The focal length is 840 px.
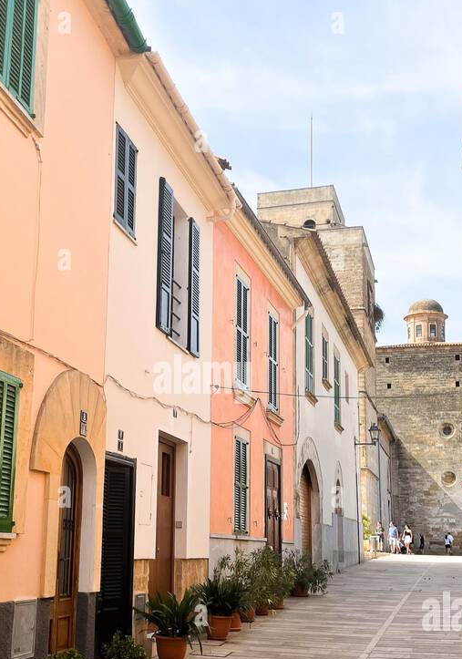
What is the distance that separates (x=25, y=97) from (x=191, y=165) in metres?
4.67

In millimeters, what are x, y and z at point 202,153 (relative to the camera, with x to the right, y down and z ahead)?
(-375, -2268, 11319)

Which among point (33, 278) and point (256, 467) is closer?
point (33, 278)

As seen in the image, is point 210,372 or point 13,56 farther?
point 210,372

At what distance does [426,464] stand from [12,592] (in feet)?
131

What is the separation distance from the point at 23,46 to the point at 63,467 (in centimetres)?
349

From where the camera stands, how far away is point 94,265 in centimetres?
823

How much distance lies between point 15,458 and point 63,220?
233 centimetres

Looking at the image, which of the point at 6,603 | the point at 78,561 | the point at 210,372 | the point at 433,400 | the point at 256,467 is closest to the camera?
the point at 6,603

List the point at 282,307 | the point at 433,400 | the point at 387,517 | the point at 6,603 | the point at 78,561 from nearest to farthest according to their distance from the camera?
1. the point at 6,603
2. the point at 78,561
3. the point at 282,307
4. the point at 387,517
5. the point at 433,400

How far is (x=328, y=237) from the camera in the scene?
32.4 meters

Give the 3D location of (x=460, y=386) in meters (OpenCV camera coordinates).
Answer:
(12.17, 3.09, 45.18)

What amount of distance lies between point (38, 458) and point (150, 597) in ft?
10.5

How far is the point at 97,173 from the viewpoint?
27.8 feet

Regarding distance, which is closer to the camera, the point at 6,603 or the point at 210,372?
the point at 6,603

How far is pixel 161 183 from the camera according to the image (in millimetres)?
10555

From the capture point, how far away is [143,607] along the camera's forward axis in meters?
8.93

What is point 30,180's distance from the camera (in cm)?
696

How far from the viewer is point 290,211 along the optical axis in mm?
32249

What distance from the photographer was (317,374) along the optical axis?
805 inches

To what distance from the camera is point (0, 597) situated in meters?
5.97

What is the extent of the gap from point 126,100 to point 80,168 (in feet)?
5.68

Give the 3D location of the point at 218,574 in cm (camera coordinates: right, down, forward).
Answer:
(-18, 348, 1171)
